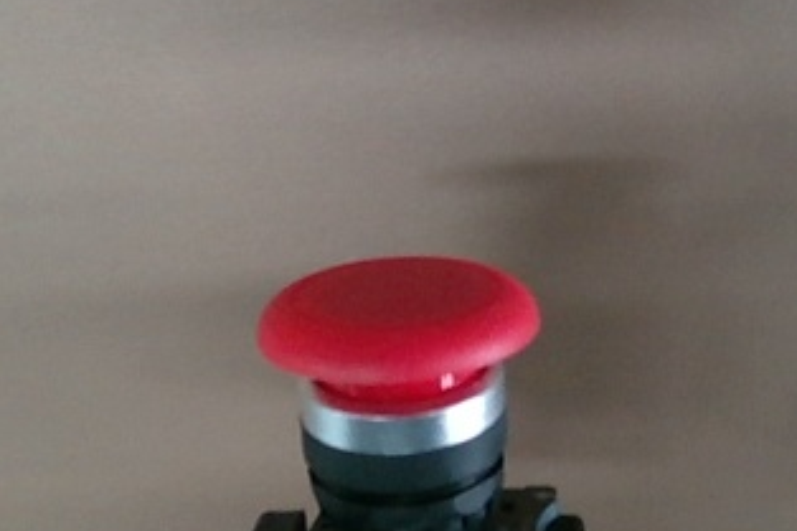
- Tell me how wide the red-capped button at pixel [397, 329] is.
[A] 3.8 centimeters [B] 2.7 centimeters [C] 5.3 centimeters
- A
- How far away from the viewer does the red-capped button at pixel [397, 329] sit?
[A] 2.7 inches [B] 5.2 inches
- B
